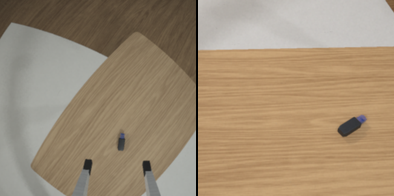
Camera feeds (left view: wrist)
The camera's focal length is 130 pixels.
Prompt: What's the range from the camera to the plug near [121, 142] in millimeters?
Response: The camera is separated from the plug near [121, 142] by 337 mm.

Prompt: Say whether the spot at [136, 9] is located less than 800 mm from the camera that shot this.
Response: nope

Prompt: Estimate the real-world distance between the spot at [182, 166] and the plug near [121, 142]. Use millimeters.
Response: The estimated distance from the plug near [121, 142] to the spot at [182, 166] is 251 mm.

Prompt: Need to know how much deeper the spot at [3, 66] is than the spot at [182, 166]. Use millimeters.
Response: Behind the spot at [182, 166], at a greater camera distance, sits the spot at [3, 66], by 99 mm.

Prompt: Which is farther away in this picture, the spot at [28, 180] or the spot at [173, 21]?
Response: Between the spot at [28, 180] and the spot at [173, 21], the more distant from the lens is the spot at [173, 21].

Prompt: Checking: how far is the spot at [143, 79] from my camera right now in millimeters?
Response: The distance between the lens and the spot at [143, 79] is 363 mm.

